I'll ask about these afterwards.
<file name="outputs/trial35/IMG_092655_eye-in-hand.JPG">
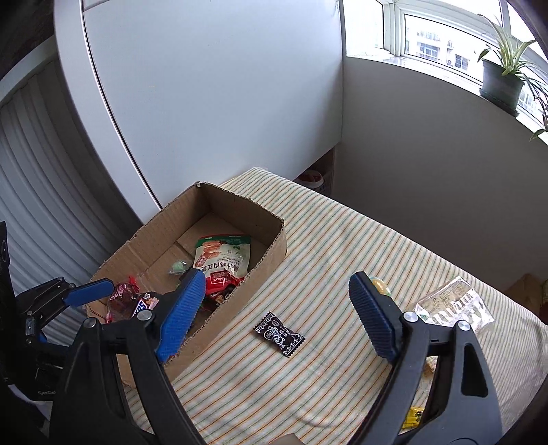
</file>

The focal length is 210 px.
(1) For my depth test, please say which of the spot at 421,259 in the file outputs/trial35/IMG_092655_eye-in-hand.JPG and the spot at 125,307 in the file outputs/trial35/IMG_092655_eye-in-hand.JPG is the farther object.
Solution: the spot at 421,259 in the file outputs/trial35/IMG_092655_eye-in-hand.JPG
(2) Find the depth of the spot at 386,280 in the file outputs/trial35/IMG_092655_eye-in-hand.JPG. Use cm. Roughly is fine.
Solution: approximately 23 centimetres
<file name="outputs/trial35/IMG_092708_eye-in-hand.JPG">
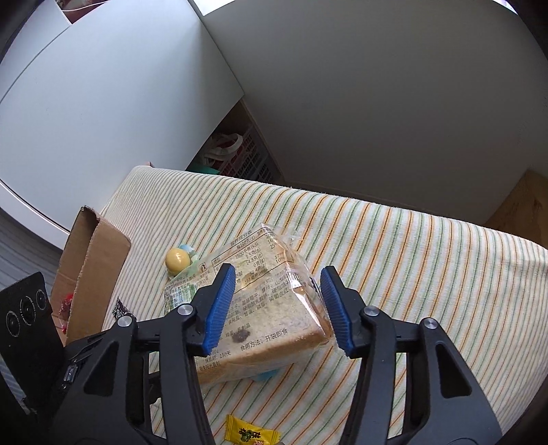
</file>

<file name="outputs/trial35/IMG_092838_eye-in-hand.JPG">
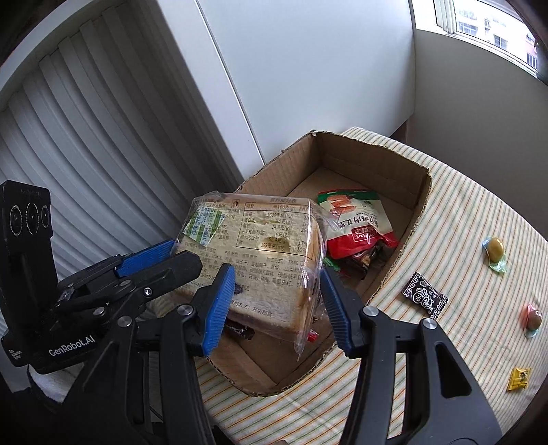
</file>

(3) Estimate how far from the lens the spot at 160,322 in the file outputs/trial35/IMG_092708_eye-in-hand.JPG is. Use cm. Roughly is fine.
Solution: approximately 7 centimetres
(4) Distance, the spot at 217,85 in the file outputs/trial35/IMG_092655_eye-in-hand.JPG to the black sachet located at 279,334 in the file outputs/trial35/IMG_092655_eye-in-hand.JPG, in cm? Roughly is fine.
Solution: approximately 36 centimetres
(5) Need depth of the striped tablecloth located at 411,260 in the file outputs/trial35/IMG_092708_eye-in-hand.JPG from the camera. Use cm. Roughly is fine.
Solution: approximately 13 centimetres
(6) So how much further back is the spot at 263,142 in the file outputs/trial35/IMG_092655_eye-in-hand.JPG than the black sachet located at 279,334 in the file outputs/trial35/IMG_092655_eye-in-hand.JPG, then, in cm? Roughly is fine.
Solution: approximately 23 centimetres
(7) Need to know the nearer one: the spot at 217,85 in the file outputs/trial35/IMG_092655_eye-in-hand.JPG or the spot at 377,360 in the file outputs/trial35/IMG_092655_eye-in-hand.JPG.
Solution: the spot at 377,360 in the file outputs/trial35/IMG_092655_eye-in-hand.JPG
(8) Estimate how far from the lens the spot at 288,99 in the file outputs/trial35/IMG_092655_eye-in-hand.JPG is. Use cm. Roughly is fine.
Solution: approximately 42 centimetres
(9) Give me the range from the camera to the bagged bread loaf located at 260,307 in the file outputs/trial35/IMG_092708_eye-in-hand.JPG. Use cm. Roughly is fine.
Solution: approximately 10 centimetres
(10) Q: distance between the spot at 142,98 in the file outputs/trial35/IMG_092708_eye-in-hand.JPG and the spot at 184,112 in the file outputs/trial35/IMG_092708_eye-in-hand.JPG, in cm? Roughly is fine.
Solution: approximately 13 centimetres
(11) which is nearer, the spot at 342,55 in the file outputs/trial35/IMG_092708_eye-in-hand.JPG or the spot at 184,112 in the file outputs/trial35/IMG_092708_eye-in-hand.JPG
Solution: the spot at 342,55 in the file outputs/trial35/IMG_092708_eye-in-hand.JPG
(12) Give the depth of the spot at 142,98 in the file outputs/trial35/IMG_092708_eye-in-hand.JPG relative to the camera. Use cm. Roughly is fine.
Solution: approximately 35 centimetres
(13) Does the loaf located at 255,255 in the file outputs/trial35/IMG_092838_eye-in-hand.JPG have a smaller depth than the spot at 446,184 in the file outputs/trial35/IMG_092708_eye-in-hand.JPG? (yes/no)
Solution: yes
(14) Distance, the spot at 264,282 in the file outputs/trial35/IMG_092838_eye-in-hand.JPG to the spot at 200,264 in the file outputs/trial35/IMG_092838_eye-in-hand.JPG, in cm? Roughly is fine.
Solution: approximately 4 centimetres
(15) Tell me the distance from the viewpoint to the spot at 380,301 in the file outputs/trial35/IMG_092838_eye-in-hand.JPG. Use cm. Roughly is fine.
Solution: approximately 17 centimetres
